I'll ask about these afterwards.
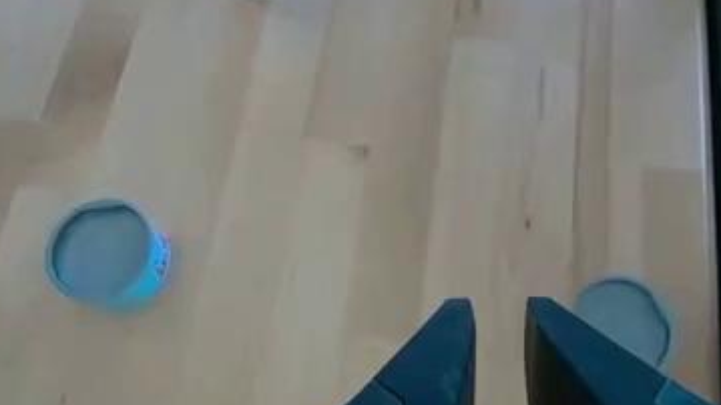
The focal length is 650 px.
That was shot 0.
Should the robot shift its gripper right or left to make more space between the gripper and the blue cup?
Right

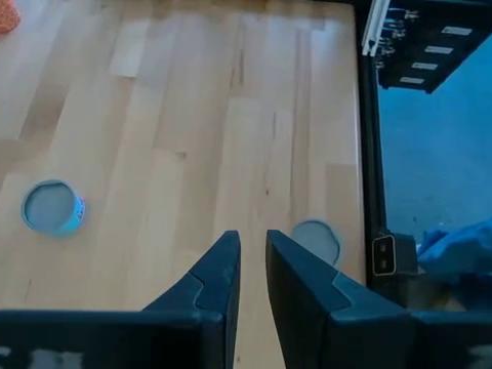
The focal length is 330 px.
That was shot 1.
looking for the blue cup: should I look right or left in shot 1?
Left

